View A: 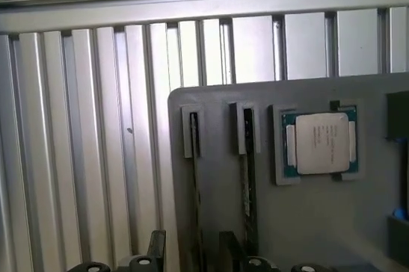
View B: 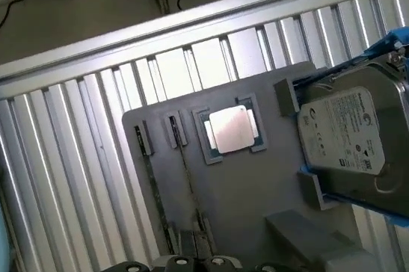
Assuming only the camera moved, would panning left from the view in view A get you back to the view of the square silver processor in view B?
no

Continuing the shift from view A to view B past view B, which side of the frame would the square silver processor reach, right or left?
left

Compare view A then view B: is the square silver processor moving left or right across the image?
left

